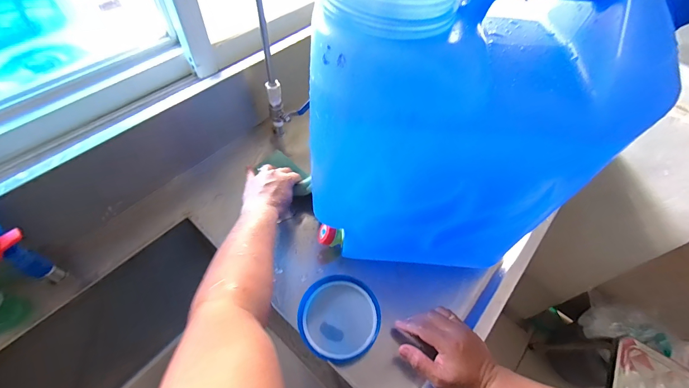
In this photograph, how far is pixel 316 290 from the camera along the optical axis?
50.9 centimetres

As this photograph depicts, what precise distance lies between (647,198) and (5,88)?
1365 mm

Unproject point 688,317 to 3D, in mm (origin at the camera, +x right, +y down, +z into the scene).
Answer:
(1114, 401, 1033)

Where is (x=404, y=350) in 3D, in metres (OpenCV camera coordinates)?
(0.083, 0.215, 0.439)

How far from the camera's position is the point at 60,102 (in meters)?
0.54

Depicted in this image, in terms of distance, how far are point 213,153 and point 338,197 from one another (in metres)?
0.47

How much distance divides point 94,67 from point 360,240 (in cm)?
57.7

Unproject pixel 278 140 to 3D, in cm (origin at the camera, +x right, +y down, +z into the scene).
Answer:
(-15.2, -12.3, 73.6)

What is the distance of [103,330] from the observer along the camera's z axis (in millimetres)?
890

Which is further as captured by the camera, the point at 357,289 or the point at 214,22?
the point at 214,22

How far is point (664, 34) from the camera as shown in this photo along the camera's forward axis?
0.25 metres

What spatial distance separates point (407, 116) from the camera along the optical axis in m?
0.27

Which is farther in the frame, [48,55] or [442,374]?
[48,55]

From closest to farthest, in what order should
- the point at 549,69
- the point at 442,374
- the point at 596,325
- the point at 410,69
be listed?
the point at 410,69
the point at 549,69
the point at 442,374
the point at 596,325

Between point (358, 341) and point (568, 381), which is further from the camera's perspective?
point (568, 381)

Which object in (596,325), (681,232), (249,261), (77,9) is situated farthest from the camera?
(596,325)

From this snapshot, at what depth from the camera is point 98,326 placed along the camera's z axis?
0.88m

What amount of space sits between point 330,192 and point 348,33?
0.654 feet

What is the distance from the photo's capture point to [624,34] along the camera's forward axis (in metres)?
0.25

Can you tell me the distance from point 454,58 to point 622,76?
5.56 inches

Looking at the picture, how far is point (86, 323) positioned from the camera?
854mm

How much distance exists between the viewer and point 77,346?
2.696 feet
